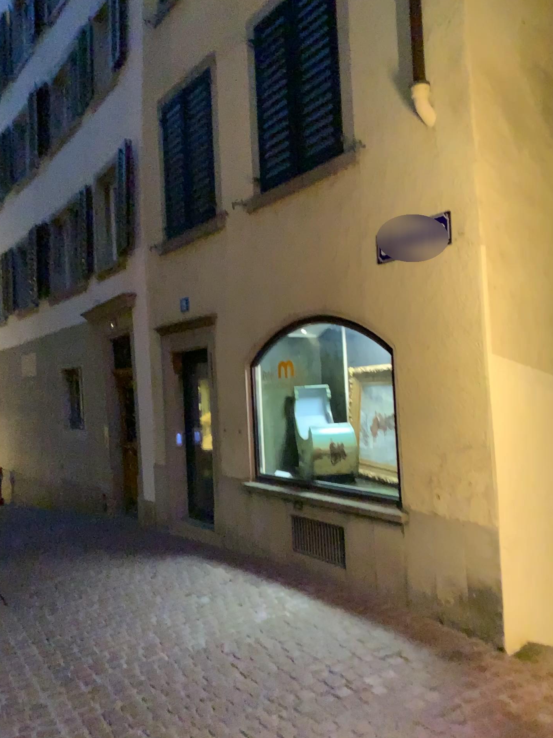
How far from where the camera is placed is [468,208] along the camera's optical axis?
3701 millimetres

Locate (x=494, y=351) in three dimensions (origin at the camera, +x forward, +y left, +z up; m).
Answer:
(3.82, -1.35, 0.11)

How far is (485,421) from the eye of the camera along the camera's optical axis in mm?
3679

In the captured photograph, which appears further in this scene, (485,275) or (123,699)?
(485,275)

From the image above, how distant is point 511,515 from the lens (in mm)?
3669

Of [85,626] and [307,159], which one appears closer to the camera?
[85,626]

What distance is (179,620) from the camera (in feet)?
14.4

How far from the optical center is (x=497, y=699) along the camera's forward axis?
305 centimetres

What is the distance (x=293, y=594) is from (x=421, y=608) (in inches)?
43.7

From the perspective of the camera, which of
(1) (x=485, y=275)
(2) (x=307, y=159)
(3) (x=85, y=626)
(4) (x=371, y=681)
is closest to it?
(4) (x=371, y=681)

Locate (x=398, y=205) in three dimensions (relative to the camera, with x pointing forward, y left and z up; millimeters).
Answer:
(4216, -831, 1116)

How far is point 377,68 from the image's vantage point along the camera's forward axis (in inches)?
172

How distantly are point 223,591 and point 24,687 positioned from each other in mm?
1744

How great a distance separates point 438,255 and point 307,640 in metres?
2.55

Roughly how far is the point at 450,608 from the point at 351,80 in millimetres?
3753

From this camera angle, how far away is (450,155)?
3.82 metres

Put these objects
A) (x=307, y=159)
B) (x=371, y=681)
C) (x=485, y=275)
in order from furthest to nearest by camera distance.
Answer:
(x=307, y=159) > (x=485, y=275) > (x=371, y=681)

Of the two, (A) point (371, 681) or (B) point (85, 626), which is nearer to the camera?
(A) point (371, 681)

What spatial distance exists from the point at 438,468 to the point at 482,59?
2.60 metres

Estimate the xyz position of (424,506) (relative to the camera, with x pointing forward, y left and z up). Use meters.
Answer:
(4.07, -0.97, -0.90)

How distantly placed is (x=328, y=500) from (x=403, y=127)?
2.79 metres

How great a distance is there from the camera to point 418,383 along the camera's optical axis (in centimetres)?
411

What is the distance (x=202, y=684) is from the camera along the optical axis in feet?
11.1
